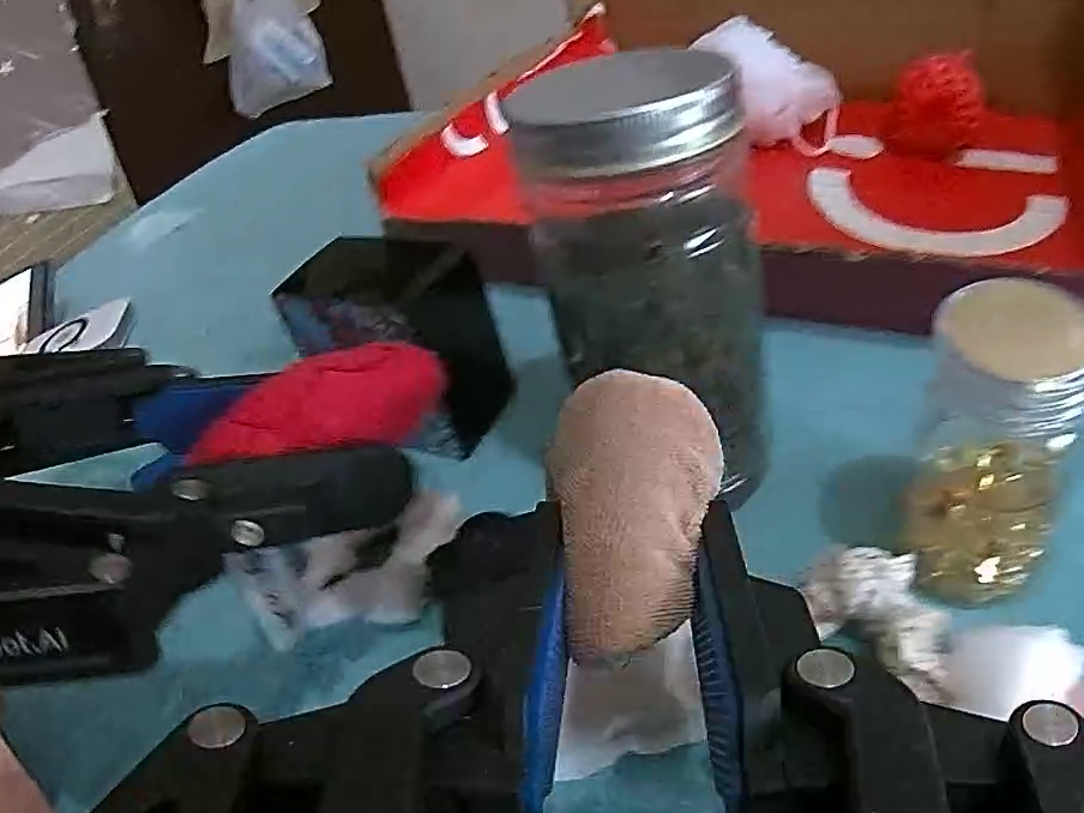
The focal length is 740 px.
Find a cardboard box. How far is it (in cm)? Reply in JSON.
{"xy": [1075, 186], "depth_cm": 33.7}
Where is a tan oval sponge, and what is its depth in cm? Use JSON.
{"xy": [634, 462], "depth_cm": 11.4}
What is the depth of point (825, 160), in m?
0.396
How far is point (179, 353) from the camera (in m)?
0.357
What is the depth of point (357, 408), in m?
0.153
